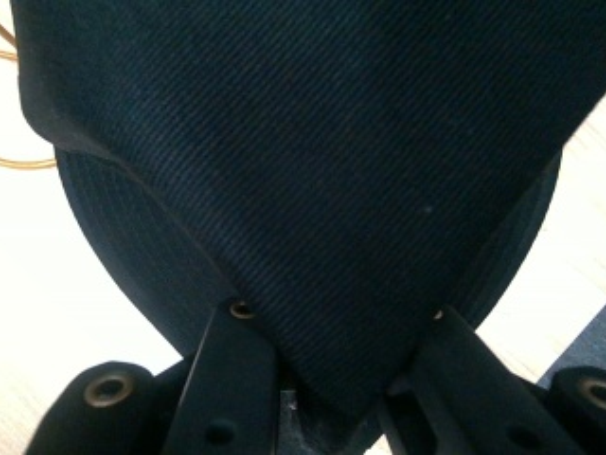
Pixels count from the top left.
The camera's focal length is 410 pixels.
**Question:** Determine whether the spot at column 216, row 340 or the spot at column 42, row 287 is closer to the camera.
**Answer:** The spot at column 216, row 340

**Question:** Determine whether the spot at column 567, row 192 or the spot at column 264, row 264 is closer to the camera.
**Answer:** The spot at column 264, row 264

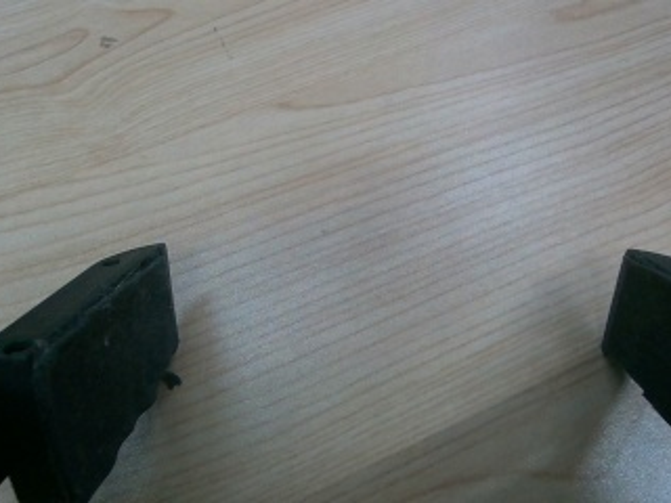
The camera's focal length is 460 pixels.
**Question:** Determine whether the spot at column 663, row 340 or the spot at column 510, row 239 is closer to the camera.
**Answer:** The spot at column 663, row 340

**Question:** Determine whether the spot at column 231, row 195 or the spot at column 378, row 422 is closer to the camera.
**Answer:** The spot at column 378, row 422

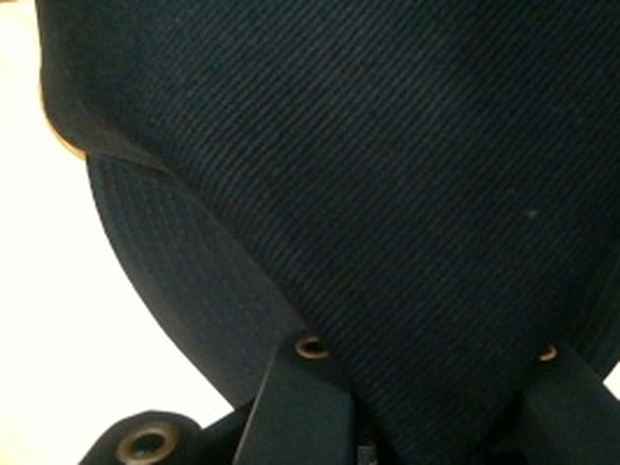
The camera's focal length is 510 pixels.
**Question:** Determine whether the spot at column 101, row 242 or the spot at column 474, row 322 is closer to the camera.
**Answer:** The spot at column 474, row 322

